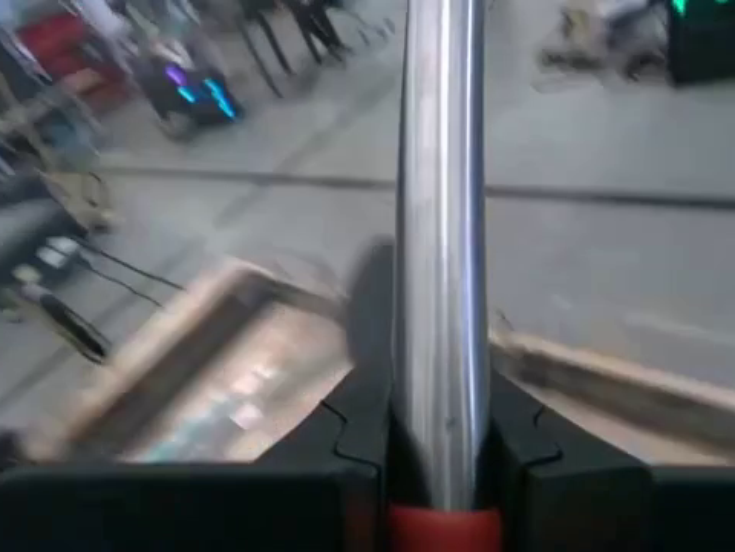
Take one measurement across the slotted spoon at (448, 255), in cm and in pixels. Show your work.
Physical size ≈ 1.3 cm
Edges: (397, 255), (484, 255)
Size in pixels = 484 − 397 = 87 px
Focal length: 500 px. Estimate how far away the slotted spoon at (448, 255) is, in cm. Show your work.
Distance from the camera = focal length × physical size / size in pixels = 500 × 1.3 / 87 = 7.5 cm
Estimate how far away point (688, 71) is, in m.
2.315
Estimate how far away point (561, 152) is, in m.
2.341
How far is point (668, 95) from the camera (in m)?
2.357
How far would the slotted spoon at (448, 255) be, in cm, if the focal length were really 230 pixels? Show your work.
Distance from the camera = focal length × physical size / size in pixels = 230 × 1.3 / 87 = 3.4 cm
